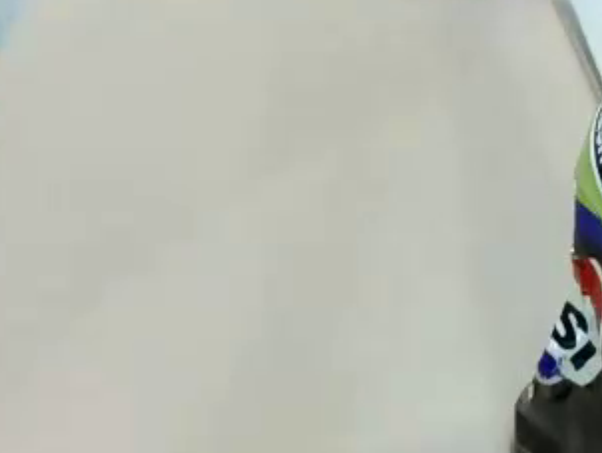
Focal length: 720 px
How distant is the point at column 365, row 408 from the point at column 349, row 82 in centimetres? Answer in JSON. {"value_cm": 14.2}
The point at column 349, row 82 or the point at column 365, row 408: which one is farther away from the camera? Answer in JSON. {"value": "point at column 349, row 82"}
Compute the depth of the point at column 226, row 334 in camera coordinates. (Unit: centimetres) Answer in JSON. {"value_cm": 23.5}
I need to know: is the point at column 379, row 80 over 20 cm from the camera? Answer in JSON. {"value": true}
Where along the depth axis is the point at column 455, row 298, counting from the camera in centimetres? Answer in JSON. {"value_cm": 22.9}
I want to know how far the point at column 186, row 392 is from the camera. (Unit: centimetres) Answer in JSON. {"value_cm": 22.5}
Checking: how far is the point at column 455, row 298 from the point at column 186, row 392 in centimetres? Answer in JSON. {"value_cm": 9.2}
